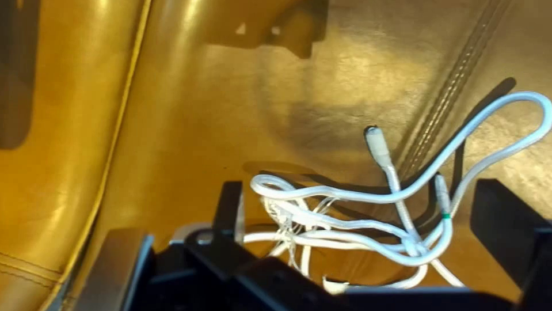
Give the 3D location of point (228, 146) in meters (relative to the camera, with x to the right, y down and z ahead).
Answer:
(-0.035, -0.007, 0.314)

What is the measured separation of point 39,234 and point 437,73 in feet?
1.03

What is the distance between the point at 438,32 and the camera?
0.29 metres

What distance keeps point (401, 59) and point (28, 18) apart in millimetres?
257

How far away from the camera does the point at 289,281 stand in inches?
3.58

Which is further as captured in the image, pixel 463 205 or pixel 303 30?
pixel 463 205

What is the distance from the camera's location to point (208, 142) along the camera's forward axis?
0.31m

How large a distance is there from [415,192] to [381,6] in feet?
0.46

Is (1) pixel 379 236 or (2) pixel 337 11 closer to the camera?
(2) pixel 337 11

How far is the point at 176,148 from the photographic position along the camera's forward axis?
1.026 ft

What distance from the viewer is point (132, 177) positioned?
32.0cm

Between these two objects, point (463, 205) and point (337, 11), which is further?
point (463, 205)

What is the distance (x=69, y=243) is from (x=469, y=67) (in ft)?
1.06

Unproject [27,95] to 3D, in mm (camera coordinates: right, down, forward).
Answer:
(-177, -43, 304)

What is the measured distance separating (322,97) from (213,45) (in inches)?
3.33

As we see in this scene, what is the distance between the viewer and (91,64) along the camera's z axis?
292mm

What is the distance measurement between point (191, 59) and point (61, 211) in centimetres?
15.1

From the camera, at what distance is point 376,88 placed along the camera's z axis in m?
0.30

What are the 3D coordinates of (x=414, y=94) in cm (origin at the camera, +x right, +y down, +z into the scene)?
(10.1, -4.5, 30.5)

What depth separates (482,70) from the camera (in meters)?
0.30

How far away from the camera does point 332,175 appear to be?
12.80 inches
